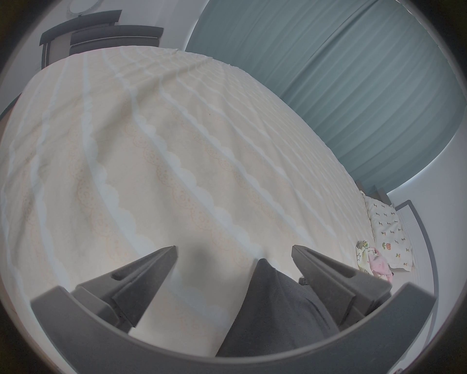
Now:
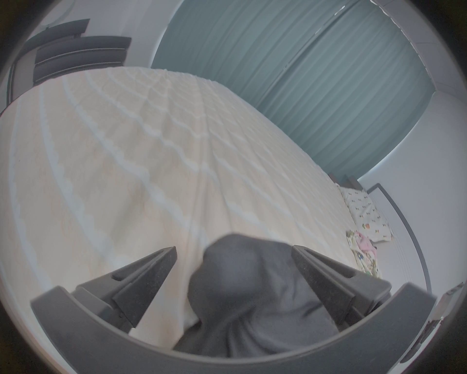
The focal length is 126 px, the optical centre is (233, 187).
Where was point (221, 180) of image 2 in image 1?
[148, 101]
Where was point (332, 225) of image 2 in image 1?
[335, 221]
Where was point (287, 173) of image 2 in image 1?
[271, 134]
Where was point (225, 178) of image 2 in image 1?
[154, 102]
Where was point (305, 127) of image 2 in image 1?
[333, 123]
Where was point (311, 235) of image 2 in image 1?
[270, 203]
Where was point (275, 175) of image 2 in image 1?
[243, 124]
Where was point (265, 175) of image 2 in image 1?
[221, 117]
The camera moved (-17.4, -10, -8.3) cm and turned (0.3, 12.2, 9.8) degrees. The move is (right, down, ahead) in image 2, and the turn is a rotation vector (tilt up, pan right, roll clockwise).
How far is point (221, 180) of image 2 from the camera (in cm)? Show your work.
In image 1: (148, 101)
Lens distortion: too large to triangulate
Depth by eye: about 20.7 cm
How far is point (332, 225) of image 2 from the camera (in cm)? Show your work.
In image 1: (335, 221)
Lens distortion: too large to triangulate
Depth by eye: about 40.4 cm
